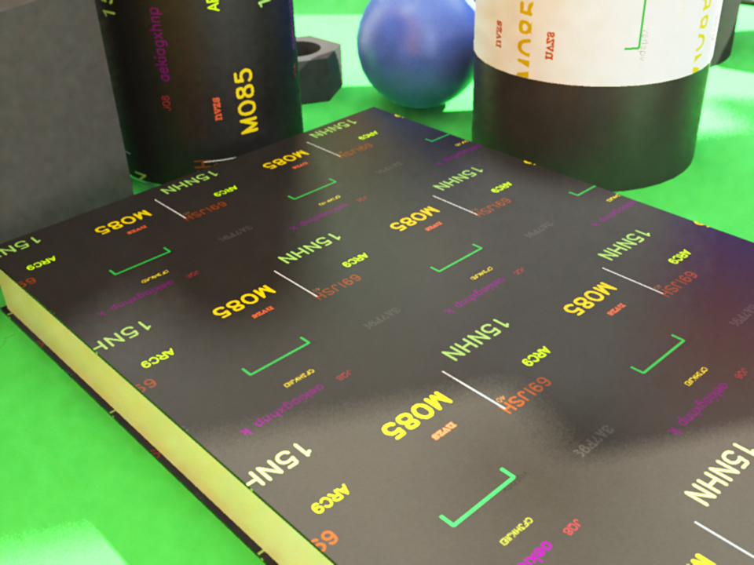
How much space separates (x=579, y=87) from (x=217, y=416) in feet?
0.58

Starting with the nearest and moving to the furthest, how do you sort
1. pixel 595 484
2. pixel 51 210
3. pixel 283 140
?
pixel 595 484
pixel 51 210
pixel 283 140

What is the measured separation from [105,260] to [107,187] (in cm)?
7.2

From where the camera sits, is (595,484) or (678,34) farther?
(678,34)

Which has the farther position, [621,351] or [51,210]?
[51,210]

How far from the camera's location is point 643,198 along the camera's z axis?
30.7cm

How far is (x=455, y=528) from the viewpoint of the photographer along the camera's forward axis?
0.508 feet

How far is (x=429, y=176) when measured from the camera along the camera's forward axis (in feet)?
0.92

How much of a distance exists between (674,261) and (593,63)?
0.09 m

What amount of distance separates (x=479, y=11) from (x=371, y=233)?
11.3cm

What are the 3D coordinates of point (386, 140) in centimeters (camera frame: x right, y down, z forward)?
(0.4, -5.1, 30.6)

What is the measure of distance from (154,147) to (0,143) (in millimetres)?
61

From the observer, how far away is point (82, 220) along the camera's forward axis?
0.26m

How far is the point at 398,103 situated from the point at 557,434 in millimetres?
234

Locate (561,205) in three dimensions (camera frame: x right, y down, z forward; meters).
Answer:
(0.056, -0.023, 0.260)

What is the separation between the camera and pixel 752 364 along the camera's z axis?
0.630 ft

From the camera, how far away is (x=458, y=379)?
19.1 cm

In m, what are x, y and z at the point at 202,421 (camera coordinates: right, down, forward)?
(-0.037, 0.029, 0.181)

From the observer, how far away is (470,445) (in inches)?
6.81

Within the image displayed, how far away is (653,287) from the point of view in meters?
0.22

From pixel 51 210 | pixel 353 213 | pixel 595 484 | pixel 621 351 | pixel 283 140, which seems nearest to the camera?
pixel 595 484

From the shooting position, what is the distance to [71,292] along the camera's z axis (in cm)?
22.6
